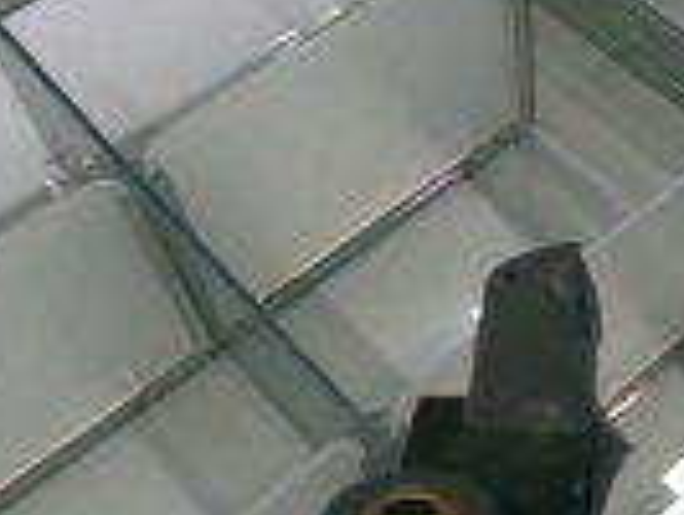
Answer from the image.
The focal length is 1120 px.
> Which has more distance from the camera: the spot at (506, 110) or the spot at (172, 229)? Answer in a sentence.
The spot at (506, 110), it's more distant.
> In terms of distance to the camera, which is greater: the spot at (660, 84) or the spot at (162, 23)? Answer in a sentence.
The spot at (162, 23), it's more distant.
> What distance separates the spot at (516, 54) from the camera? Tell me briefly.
Close to 17.3 cm.
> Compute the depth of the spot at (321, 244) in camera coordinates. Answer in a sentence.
It's roughly 17.8 cm from the lens.
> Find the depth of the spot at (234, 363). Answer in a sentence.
It's about 17.2 cm away.
